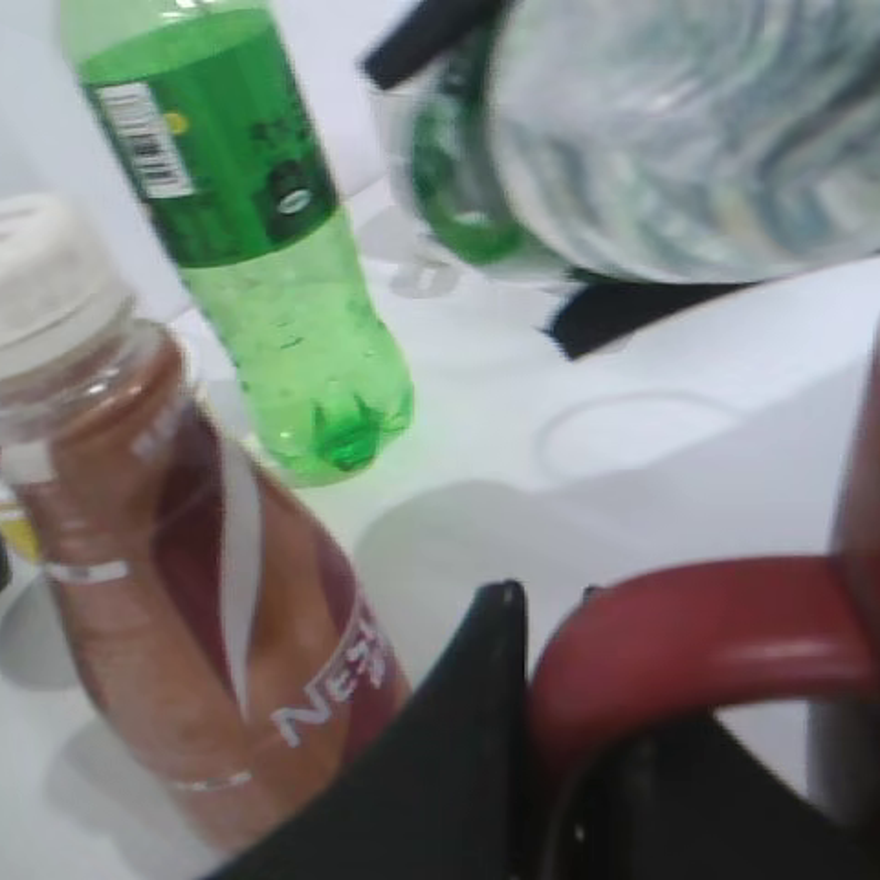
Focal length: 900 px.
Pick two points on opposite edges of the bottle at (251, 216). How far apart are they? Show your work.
Real size ≈ 5.4 cm
Endpoints: (170, 254), (330, 180)
Apparent size = sqrt((330 - 170)^2 + (254 - 180)^2) = 176 px
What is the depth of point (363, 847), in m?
0.064
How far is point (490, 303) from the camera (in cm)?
41.6
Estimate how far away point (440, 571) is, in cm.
28.5
